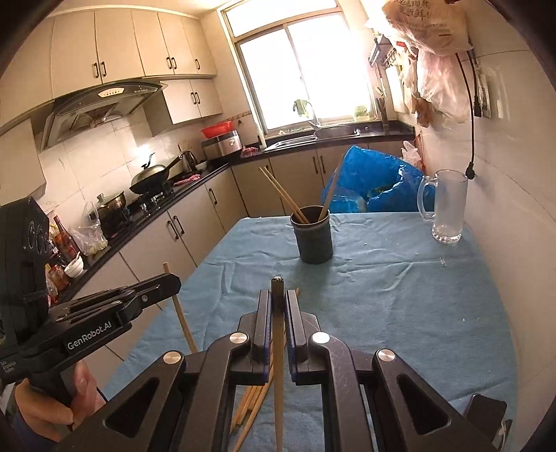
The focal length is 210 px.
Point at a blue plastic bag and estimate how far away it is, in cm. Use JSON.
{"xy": [375, 181], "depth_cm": 75.4}
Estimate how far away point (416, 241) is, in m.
0.41
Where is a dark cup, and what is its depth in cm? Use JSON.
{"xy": [313, 237], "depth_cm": 41.1}
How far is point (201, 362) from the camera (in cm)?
6.7
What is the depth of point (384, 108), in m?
1.32
